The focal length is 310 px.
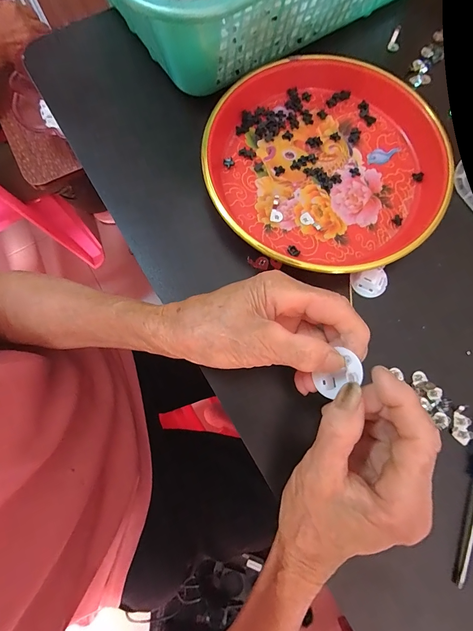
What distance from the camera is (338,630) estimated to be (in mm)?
817

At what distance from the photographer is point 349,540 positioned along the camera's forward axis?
17.0cm

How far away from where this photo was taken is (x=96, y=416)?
31.9 centimetres

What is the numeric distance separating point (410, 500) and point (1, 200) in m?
0.854

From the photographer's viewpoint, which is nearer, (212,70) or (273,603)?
(273,603)

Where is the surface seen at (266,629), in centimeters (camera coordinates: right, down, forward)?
(1.9, 19.4, 19.3)

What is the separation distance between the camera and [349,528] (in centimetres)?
16.8

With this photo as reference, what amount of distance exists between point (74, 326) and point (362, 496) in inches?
9.12

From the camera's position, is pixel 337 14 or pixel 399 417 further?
pixel 337 14

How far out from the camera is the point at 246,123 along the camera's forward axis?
307 mm

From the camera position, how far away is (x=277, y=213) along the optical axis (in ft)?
0.950

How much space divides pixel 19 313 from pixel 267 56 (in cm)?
33.5

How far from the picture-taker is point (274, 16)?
0.880 feet

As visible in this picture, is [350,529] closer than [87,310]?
Yes

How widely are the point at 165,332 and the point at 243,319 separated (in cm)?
5.1

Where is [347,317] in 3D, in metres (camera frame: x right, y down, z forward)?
(0.068, 0.001, 0.190)

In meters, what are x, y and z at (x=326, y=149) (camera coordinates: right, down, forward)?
(0.088, -0.163, 0.306)

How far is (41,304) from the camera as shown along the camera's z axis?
25.5 centimetres

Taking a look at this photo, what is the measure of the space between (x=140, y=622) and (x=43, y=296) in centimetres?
62.6

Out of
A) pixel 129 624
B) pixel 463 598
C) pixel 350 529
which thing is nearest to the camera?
pixel 350 529

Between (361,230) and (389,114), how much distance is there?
0.438 feet

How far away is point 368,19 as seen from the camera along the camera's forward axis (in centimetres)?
34.4

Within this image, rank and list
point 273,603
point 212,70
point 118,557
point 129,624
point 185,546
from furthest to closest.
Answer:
1. point 129,624
2. point 185,546
3. point 118,557
4. point 212,70
5. point 273,603
